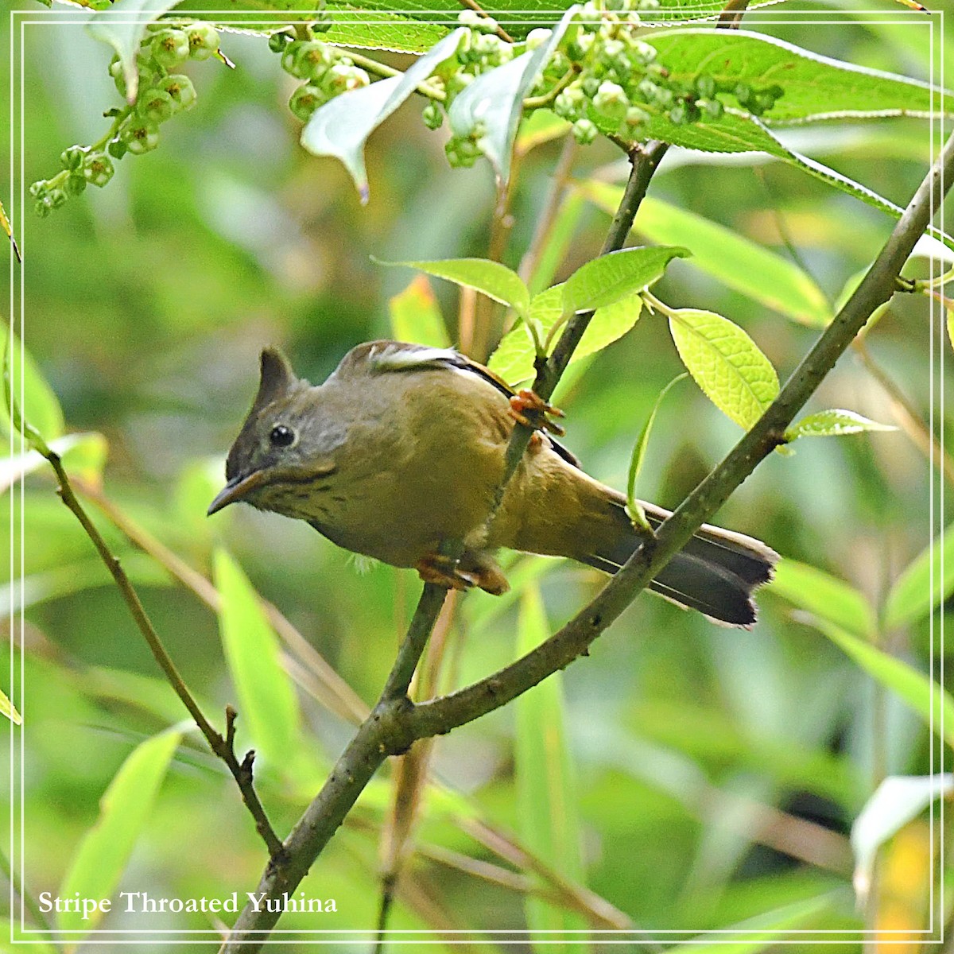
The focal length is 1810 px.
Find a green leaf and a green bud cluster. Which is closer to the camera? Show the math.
Green leaf: pixel (544, 778), depth ~ 56.9 cm
Green bud cluster: pixel (137, 114), depth ~ 35.9 cm
Depths: 35.9 < 56.9
Closer: green bud cluster
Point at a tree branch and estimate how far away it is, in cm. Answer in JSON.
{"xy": [166, 658], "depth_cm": 42.7}
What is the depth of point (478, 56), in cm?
34.5
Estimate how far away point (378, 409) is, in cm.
53.6
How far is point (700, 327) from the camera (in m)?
0.413
